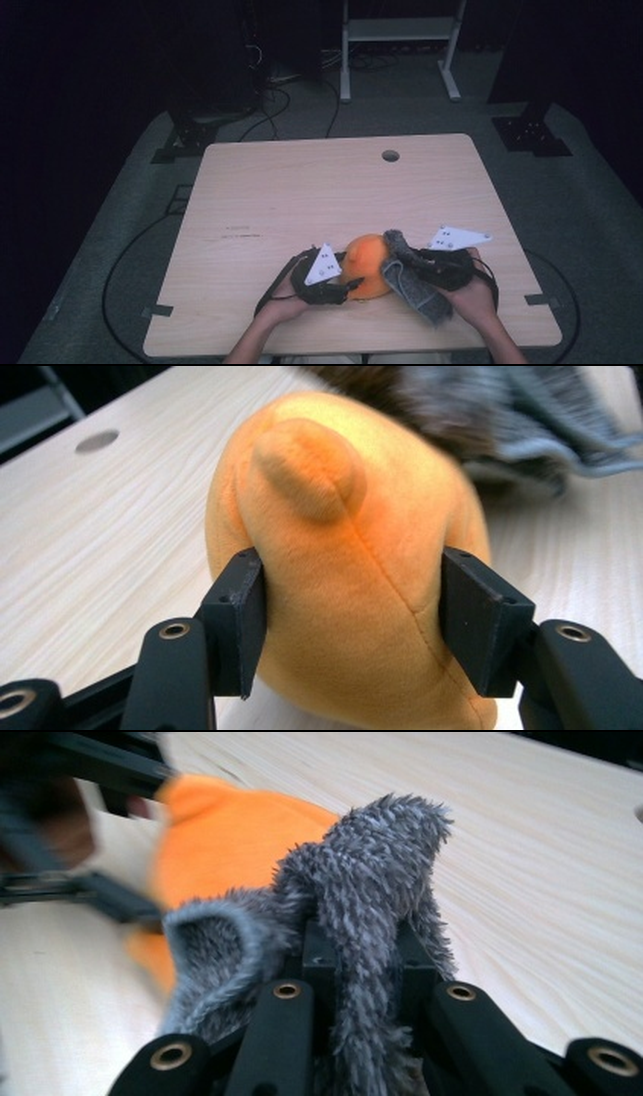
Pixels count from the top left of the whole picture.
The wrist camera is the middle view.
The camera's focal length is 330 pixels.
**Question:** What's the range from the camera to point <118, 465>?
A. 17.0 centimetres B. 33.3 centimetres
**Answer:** B

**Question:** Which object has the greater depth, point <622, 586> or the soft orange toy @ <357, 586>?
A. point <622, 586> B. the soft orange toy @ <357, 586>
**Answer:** A

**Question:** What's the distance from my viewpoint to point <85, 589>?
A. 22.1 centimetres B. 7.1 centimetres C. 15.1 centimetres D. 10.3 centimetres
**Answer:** A

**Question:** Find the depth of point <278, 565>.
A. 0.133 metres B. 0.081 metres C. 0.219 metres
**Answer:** B

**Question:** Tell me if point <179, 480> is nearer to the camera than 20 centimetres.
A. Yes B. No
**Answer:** B

